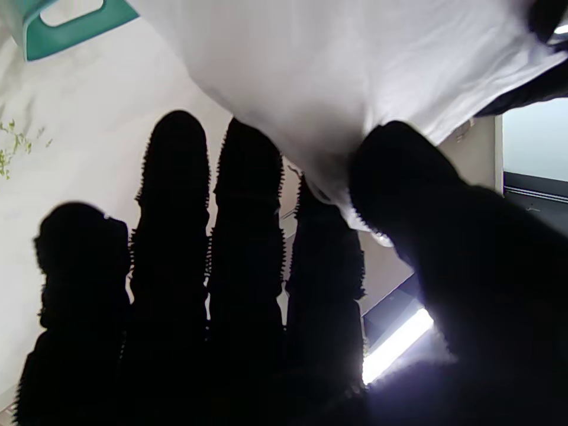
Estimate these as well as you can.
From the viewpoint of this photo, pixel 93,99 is 52 cm away.
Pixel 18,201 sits 50 cm from the camera.
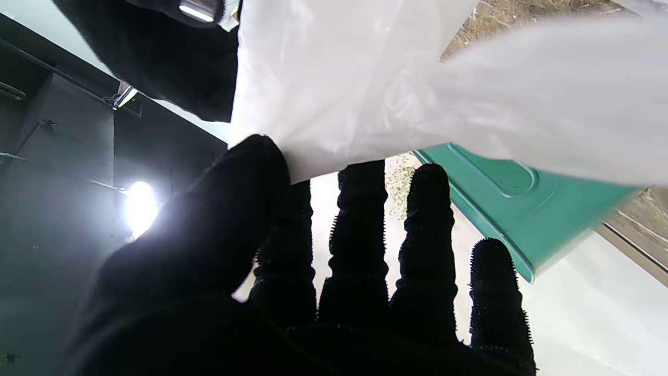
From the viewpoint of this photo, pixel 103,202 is 228 cm away.
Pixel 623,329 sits 42 cm from the camera.
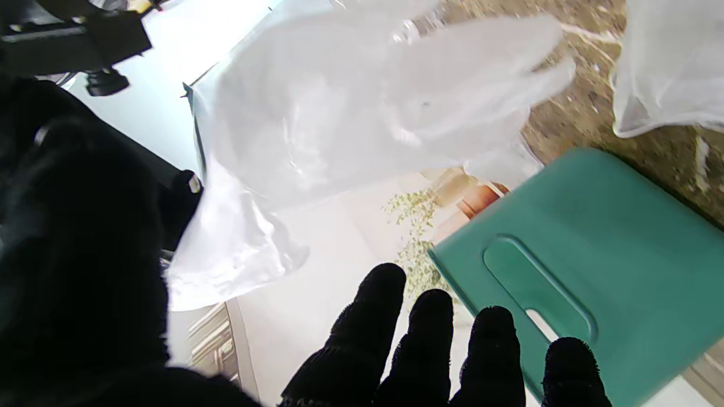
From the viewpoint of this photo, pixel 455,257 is 25 cm away.
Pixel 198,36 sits 230 cm from the camera.
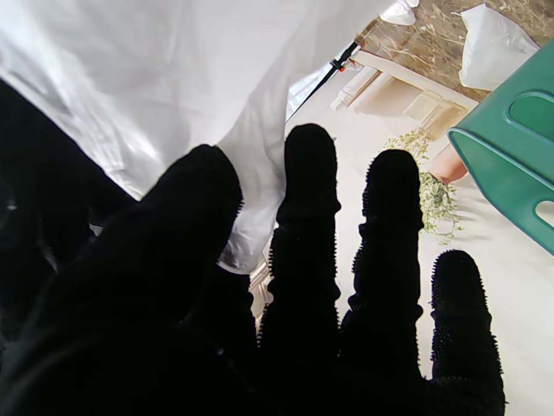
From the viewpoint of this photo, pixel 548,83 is 22 cm away.
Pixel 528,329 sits 48 cm from the camera.
